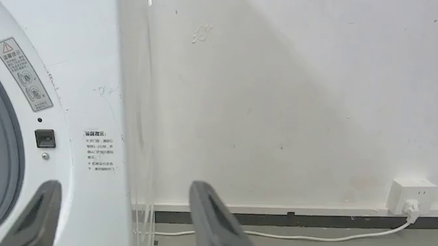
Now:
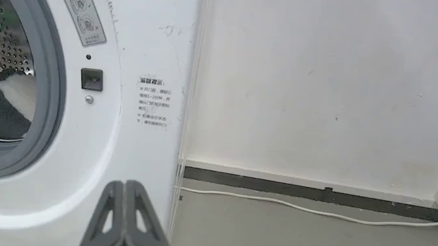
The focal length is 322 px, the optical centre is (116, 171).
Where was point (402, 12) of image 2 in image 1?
[312, 51]
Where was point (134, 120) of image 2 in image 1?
[86, 168]
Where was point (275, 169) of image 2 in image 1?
[238, 202]
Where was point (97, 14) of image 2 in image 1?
[42, 84]
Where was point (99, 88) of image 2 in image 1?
[52, 145]
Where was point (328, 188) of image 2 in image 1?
[290, 212]
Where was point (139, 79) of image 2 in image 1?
[84, 133]
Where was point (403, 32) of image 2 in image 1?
[318, 67]
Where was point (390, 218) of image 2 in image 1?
[353, 232]
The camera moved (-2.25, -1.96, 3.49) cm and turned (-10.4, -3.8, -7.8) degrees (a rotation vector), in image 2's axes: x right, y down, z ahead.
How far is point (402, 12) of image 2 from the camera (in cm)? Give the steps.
Match in image 1: (312, 51)
Lens distortion: too large to triangulate
Estimated depth ~ 60.5 cm
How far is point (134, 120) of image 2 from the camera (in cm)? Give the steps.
Match in image 1: (86, 168)
Lens distortion: small
Corrected for the turn = (86, 168) rotated by (10.4, 3.8, 7.8) degrees = (112, 106)
Disparity in x = 112 - 134 = -22 px
Pixels from centre = 112 - 116 = -4 px
Depth = (focal length * move right - pixels from centre * move ahead) / disparity = (322 * (-2.25) - (-4) * 3.49) / (-22) = (-724.5 - (-13.96)) / (-22) = -710.54 / (-22) = 32.3 cm
